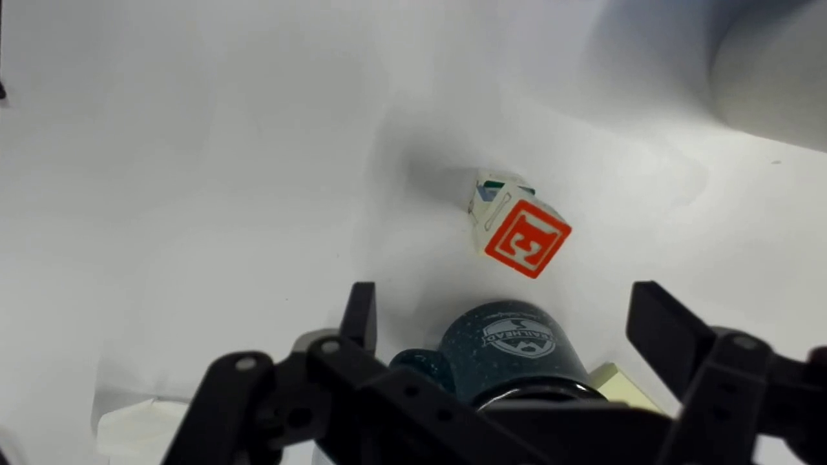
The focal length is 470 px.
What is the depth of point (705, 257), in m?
0.322
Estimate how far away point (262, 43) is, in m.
0.264
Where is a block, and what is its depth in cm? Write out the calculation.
Pixel: (521, 230)
Edge pixels: (499, 260), (540, 200)
Apparent span = sqrt((540 - 499)^2 + (260 - 200)^2) = 73 px
Actual span ≈ 3.3 cm
Depth = focal length * actual span / apparent span = 470 * 3.3 / 73 = 21.2 cm
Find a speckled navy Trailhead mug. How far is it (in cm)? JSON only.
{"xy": [504, 357], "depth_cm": 26.5}
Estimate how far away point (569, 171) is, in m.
0.297
